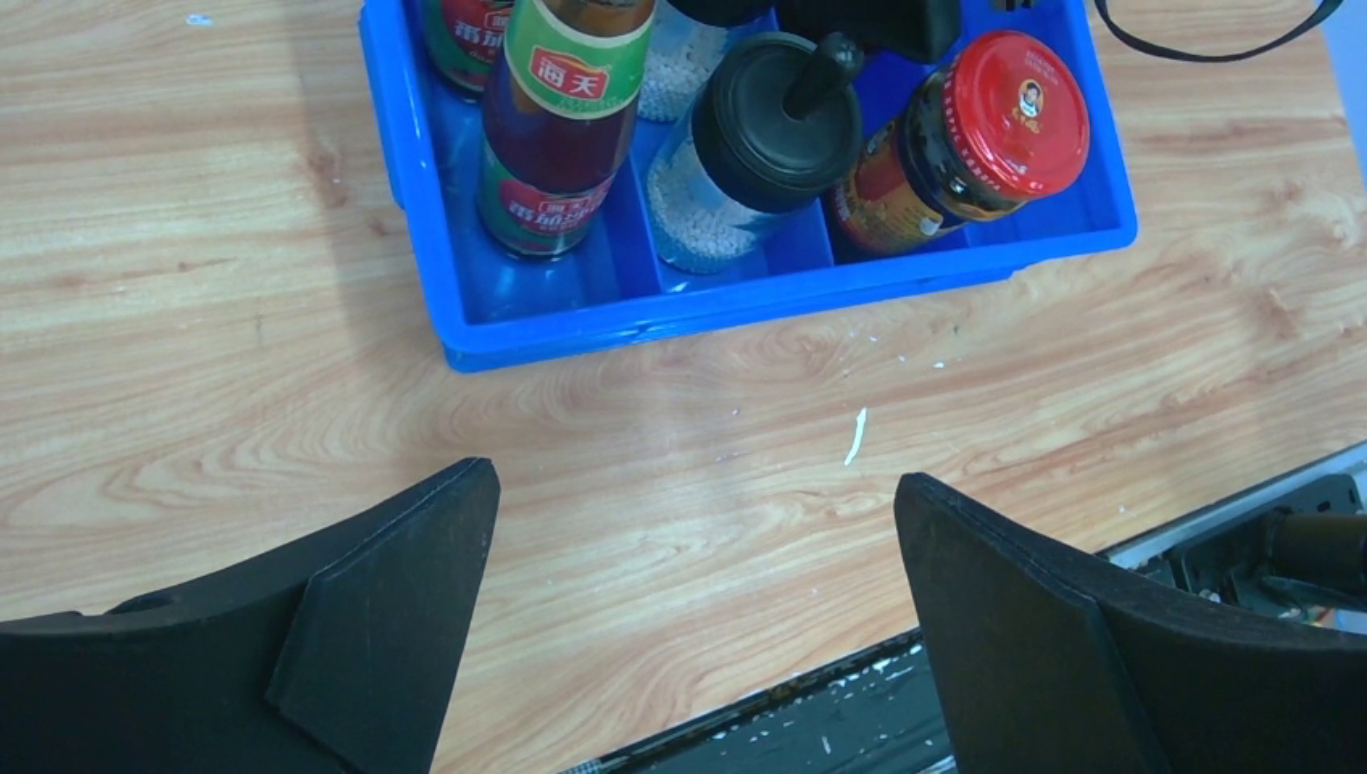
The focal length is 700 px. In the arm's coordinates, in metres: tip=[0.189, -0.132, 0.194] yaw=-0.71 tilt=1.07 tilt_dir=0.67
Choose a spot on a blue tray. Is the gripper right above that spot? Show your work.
Blue tray: pixel (610, 313)
Going straight down, the gripper lands at: (560, 492)
Error right in the picture ≈ 0.001 m
Error up in the picture ≈ 0.063 m
Picture right, in the arm's axes = (cos(yaw), sin(yaw)) = (cos(-0.71), sin(-0.71)) = (0.758, -0.652)
Picture up, in the arm's axes = (-sin(yaw), cos(yaw)) = (0.652, 0.758)
Move = error right × picture right + error up × picture up = 0.001 × (0.758, -0.652) + 0.063 × (0.652, 0.758) = (0.042, 0.047) m
Goal = tip + move = (0.189, -0.132) + (0.042, 0.047) = (0.231, -0.085) m
Distance to move = √(0.042² + 0.047²) = 0.063 m
Lined up (within 0.02 m)? 0.063 ≥ 0.02, so no
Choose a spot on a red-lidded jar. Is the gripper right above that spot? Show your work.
Red-lidded jar: pixel (980, 152)
Going straight down, the gripper lands at: (560, 492)
Error right in the picture ≈ 0.123 m
Error up in the picture ≈ 0.123 m
Picture right, in the arm's axes = (cos(yaw), sin(yaw)) = (cos(-0.71), sin(-0.71)) = (0.758, -0.652)
Picture up, in the arm's axes = (-sin(yaw), cos(yaw)) = (0.652, 0.758)
Move = error right × picture right + error up × picture up = 0.123 × (0.758, -0.652) + 0.123 × (0.652, 0.758) = (0.173, 0.013) m
Goal = tip + move = (0.189, -0.132) + (0.173, 0.013) = (0.362, -0.119) m
Distance to move = √(0.173² + 0.013²) = 0.173 m
Lined up (within 0.02 m)? 0.173 ≥ 0.02, so no
